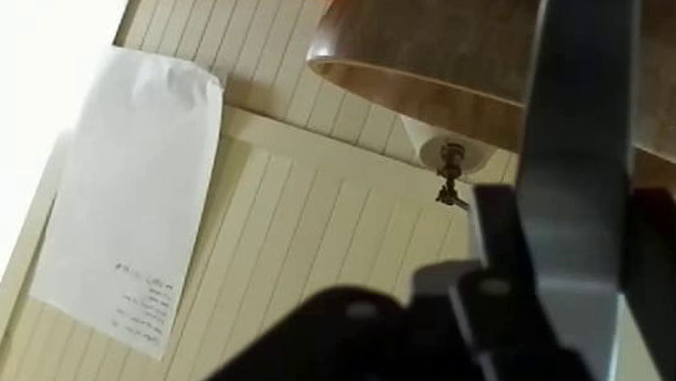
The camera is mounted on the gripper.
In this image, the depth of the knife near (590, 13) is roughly 16.8 cm.
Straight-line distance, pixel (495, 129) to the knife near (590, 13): 47.9 cm.
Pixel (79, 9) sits 282.0 cm from the camera.
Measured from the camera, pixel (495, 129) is 64.3 cm away.
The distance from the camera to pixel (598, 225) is 16.6 cm.
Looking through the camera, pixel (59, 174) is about 271.6 cm away.
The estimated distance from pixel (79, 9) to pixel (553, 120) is 282.8 cm.
